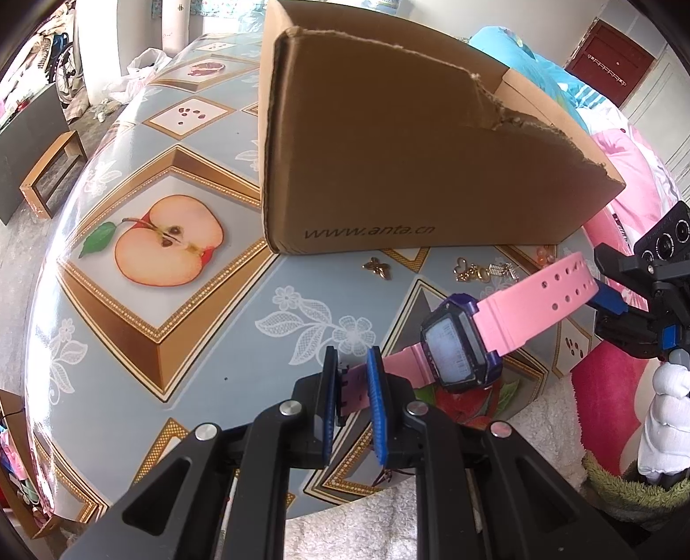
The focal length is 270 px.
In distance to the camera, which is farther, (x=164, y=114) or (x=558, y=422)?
(x=164, y=114)

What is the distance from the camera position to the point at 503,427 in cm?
6.0

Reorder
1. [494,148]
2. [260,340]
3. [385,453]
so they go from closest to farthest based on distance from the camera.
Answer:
[385,453] → [494,148] → [260,340]

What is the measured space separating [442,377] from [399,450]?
6.4cm

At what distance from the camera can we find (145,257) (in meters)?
0.123

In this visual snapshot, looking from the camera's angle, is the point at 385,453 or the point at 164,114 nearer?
the point at 385,453

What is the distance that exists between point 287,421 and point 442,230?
13.5 centimetres

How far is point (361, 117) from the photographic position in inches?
2.99

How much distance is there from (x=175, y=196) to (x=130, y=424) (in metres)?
0.137

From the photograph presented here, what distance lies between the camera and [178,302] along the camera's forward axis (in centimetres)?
11.9

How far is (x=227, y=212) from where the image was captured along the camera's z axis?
15.1cm

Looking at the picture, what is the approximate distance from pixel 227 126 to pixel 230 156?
0.047m

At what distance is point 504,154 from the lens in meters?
0.097

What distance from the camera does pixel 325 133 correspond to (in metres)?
0.080

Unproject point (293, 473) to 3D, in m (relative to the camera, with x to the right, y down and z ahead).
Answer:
(-0.023, 0.087, 0.098)

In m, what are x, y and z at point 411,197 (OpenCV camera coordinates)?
(0.031, -0.039, 0.121)

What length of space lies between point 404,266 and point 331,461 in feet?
0.386

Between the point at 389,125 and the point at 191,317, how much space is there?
12.1 cm

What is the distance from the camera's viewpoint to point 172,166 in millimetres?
156

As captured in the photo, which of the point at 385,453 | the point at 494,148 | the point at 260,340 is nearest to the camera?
the point at 385,453

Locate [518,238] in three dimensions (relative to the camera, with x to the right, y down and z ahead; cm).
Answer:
(14.4, -3.6, 19.2)

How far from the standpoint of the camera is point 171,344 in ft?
0.357

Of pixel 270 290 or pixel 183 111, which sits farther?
pixel 183 111
